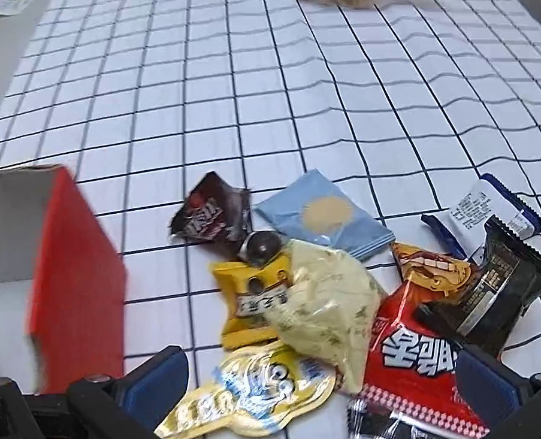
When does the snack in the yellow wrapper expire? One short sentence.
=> I can't tell its expiry date from this photo.
So how far away from us is the spot at (534, 348) in this picture? Tell me briefly.
=> It's 248 millimetres away.
Does the red box near (70, 276) fall at a range of less than 100 millimetres from the camera? Write 1 for yes and 0 for no.
=> 0
What distance is the spot at (60, 339) from the camera at? Tell me briefly.
=> Around 183 millimetres.
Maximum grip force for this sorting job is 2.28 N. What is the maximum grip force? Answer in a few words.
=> 2.28 N
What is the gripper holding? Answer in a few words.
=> Nothing; it looks empty.
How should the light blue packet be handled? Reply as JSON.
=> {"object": "light blue packet", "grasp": "pinch by an edge", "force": "gentle", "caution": "avoid crushing the contents"}
Distance from camera to the spot at (376, 375): does it exceed 600 millimetres? Write 1 for yes and 0 for no.
=> 0
